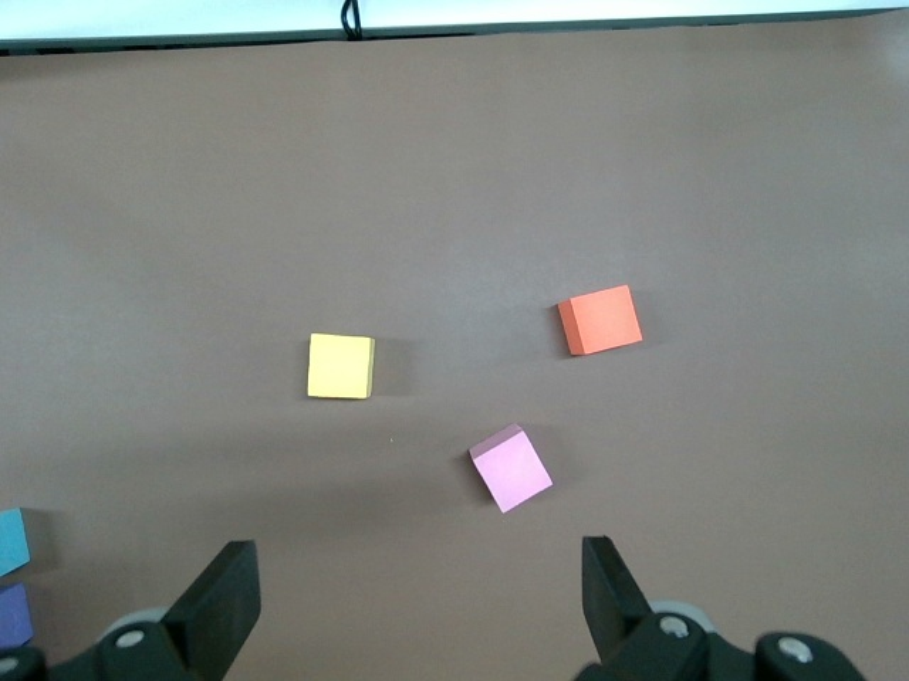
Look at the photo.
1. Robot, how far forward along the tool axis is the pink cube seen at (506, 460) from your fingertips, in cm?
37.6cm
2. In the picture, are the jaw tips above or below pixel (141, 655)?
above
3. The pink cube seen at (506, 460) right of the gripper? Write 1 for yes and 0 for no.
1
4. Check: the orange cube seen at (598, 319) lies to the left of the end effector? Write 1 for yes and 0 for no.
0
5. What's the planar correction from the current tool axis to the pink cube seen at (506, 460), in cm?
right by 6.3cm / down by 10.2cm
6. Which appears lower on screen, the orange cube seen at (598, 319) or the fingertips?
the fingertips
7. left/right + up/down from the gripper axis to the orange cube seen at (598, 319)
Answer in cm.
right by 15.7cm / up by 3.7cm
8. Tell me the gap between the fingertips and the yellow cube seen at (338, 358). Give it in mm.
398mm
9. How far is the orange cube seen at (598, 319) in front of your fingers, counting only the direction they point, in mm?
396mm
